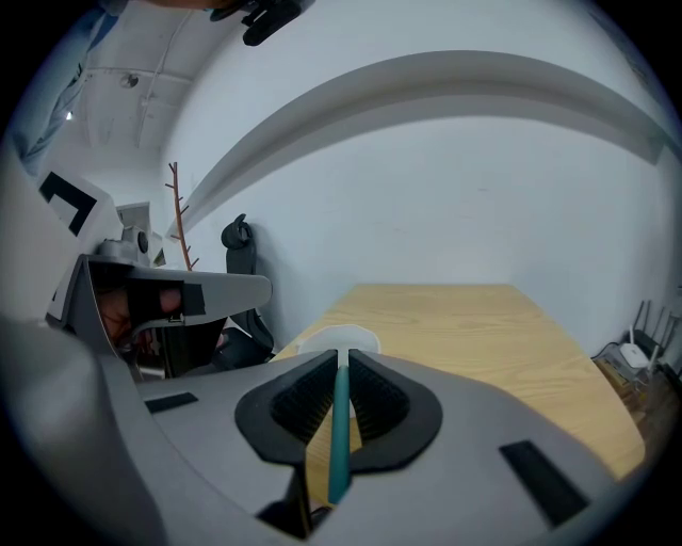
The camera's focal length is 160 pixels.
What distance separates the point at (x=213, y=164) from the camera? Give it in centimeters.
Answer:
~70.6 cm
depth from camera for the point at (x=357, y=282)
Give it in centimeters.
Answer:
~69.0 cm
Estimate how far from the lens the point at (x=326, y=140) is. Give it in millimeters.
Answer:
~575 mm
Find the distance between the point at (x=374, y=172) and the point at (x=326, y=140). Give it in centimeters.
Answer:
~26.9 cm
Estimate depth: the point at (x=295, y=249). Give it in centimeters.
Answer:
~79.5 cm
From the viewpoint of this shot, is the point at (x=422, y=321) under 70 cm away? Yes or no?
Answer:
yes
